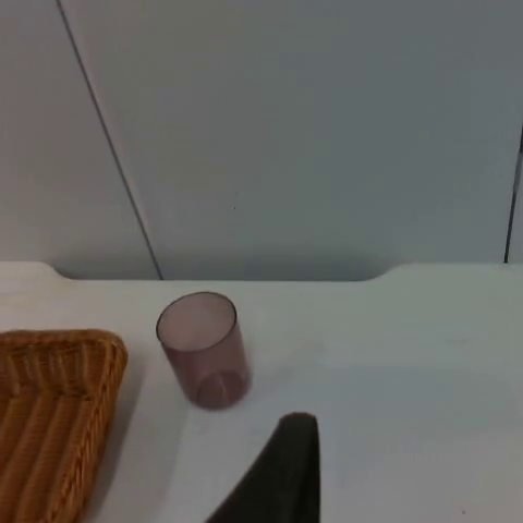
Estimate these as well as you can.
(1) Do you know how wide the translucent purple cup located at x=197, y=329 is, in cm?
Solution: 6cm
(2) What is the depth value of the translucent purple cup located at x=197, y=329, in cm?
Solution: 60cm
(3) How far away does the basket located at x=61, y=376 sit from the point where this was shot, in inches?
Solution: 24in
